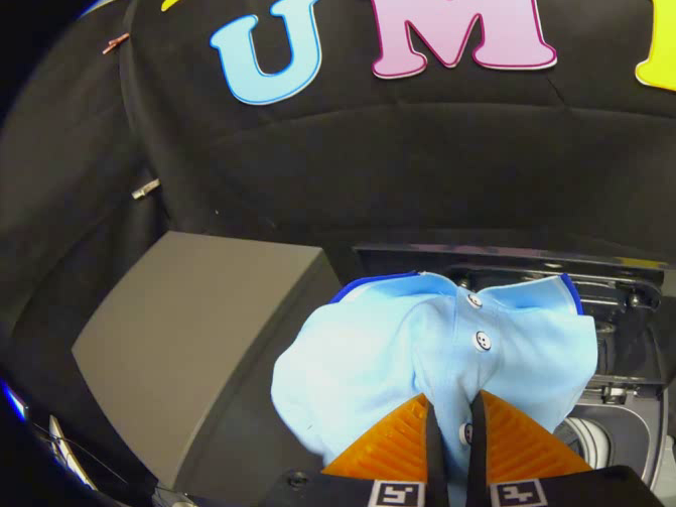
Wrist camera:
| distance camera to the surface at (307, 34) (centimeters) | 31 |
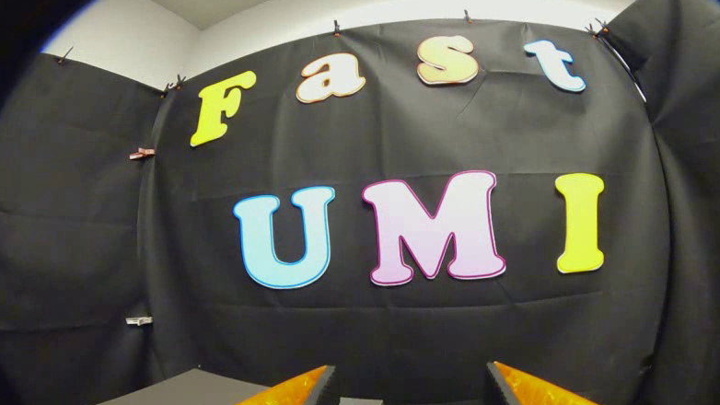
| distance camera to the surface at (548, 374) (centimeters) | 48 |
